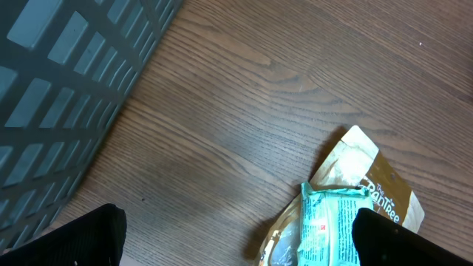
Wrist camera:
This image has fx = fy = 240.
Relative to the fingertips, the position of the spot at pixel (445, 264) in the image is lower.
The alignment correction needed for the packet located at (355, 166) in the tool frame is 13.2 centimeters to the right and 7.8 centimeters down.
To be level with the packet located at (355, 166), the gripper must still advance 15.3 centimeters.
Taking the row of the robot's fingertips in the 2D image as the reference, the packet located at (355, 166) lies above it.
